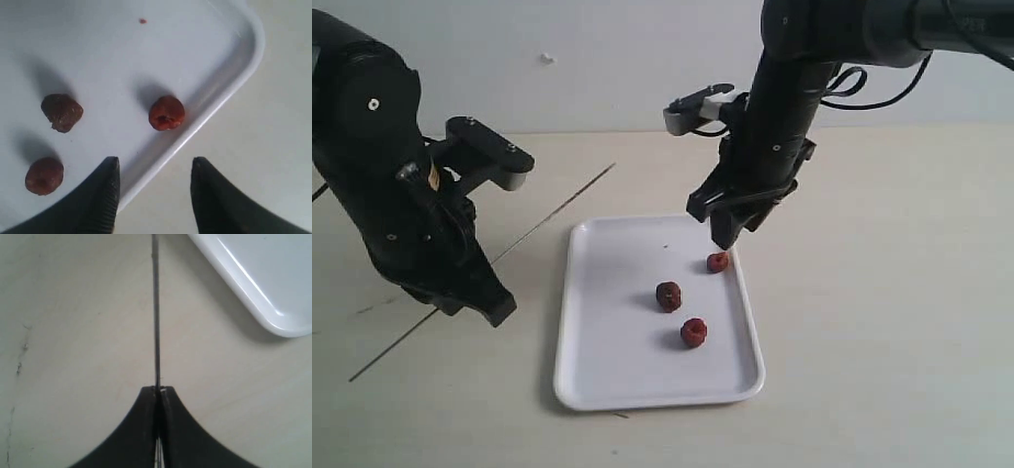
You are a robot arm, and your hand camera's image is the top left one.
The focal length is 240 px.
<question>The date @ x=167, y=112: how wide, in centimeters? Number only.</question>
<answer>2.7</answer>
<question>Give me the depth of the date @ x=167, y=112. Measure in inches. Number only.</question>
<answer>6.5</answer>
